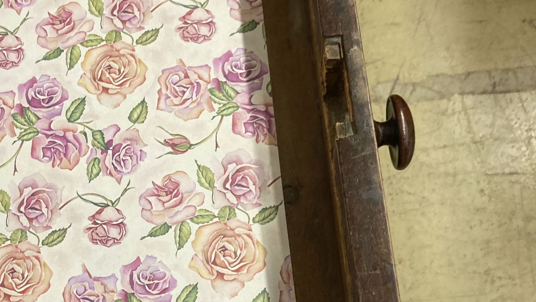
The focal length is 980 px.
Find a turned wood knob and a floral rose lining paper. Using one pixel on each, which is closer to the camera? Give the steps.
Turned wood knob: pixel (396, 131), depth ≈ 57.0 cm
Floral rose lining paper: pixel (82, 206), depth ≈ 64.7 cm
Comparison: 57.0 < 64.7
Answer: turned wood knob
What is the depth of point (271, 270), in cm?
61.3
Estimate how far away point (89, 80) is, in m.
0.68
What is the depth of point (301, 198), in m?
0.62
